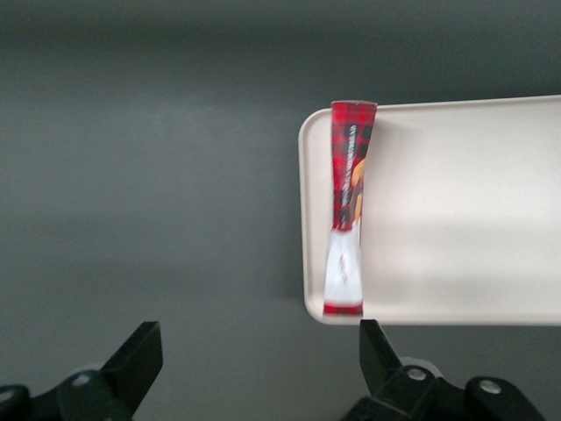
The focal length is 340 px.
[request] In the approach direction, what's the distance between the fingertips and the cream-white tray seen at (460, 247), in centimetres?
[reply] 24.0 centimetres along the approach axis.
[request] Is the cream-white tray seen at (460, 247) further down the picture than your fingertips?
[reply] No.
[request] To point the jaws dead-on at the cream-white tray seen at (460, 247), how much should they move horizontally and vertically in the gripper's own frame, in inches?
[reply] Shift 8.9 inches right and 1.1 inches down.
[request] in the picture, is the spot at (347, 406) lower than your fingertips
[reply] Yes.
